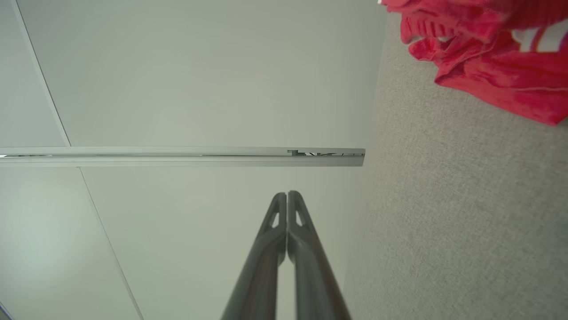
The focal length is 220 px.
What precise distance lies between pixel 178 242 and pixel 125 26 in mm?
758

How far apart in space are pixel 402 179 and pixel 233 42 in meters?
0.594

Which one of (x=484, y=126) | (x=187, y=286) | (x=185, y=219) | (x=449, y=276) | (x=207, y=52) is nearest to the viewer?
(x=484, y=126)

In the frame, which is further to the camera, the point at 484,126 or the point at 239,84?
the point at 239,84

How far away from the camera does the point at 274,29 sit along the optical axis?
0.598 meters

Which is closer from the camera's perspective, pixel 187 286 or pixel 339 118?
pixel 339 118

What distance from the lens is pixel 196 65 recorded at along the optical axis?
2.088 ft

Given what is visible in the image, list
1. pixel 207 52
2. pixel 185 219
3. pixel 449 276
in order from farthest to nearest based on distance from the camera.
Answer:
pixel 185 219 → pixel 207 52 → pixel 449 276

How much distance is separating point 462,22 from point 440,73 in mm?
111

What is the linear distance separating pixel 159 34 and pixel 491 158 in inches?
30.68

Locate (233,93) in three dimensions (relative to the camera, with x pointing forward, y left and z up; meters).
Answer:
(0.667, 0.151, 0.256)

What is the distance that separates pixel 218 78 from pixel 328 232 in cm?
67.0

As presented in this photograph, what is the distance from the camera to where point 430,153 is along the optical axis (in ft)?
0.669

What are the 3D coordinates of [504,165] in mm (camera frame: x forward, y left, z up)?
(132, -139, 8)

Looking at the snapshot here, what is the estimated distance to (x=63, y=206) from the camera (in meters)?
0.850

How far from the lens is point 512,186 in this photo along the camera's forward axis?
12.7 centimetres

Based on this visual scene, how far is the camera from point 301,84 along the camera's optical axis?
65.4 cm

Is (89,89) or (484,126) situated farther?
(89,89)

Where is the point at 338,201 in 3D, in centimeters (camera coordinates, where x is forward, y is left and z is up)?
(81.3, -20.5, -8.8)

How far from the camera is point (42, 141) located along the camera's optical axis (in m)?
0.746

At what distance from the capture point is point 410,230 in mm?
232

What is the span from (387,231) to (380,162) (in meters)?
0.098

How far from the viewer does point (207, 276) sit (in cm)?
97.1
